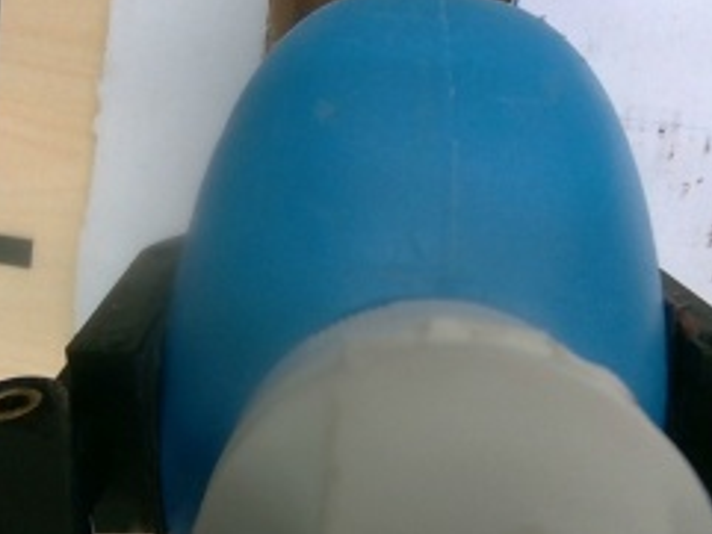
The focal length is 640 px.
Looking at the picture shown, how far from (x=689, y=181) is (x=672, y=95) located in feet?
0.188

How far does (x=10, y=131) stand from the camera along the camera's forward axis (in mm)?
440

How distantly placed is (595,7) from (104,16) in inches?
12.88

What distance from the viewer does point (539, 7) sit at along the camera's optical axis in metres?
0.413

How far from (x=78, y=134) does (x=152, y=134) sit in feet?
0.192

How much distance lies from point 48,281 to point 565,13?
402 millimetres

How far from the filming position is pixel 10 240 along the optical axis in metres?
0.452

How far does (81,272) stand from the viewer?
0.445 m

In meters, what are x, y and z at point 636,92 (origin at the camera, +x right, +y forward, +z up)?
(0.182, 0.422, 0.114)

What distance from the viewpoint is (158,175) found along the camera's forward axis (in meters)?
0.431

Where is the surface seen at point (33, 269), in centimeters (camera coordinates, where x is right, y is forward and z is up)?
(-23.5, 45.5, -0.2)

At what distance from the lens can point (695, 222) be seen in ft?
1.428

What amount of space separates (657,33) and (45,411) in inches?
17.66

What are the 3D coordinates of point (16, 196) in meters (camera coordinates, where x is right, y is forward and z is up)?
(-0.246, 0.447, 0.051)

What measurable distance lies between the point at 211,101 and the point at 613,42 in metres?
0.266

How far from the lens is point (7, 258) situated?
45.4 cm

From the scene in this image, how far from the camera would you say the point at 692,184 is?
1.416ft

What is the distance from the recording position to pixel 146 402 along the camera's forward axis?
0.073 metres
